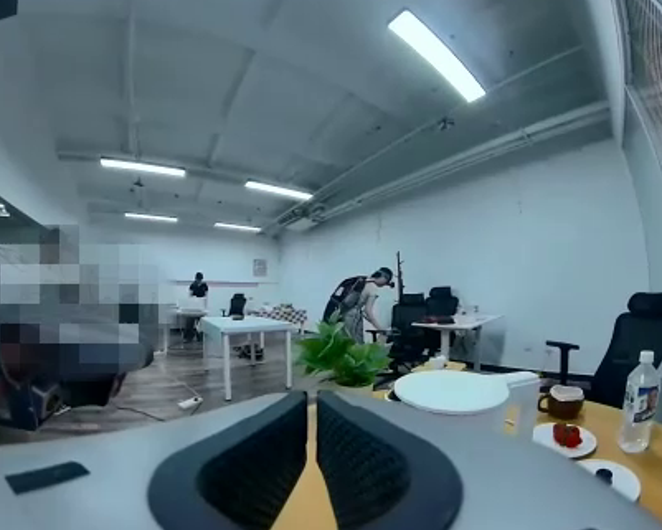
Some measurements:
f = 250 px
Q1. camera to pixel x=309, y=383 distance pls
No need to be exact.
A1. approx. 279 centimeters

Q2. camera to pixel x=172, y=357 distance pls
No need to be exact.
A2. approx. 351 centimeters

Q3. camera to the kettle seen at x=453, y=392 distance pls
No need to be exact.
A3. approx. 25 centimeters

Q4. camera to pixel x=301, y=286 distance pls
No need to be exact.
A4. approx. 641 centimeters

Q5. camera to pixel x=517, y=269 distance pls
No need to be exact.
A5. approx. 278 centimeters

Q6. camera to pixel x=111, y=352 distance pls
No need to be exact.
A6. approx. 15 centimeters

